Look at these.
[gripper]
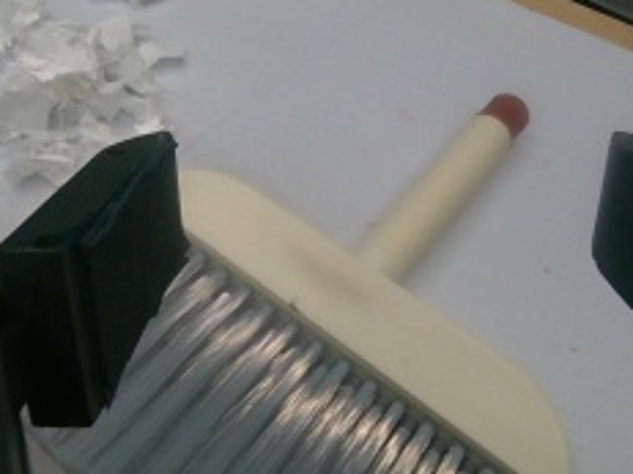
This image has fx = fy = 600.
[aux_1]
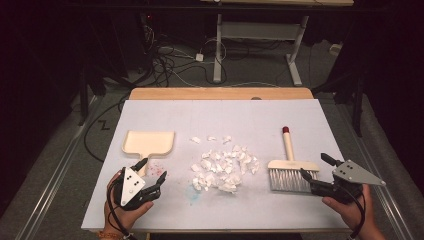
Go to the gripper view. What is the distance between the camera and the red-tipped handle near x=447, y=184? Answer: 26.2 cm
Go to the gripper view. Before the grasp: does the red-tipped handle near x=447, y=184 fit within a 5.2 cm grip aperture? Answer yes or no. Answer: yes
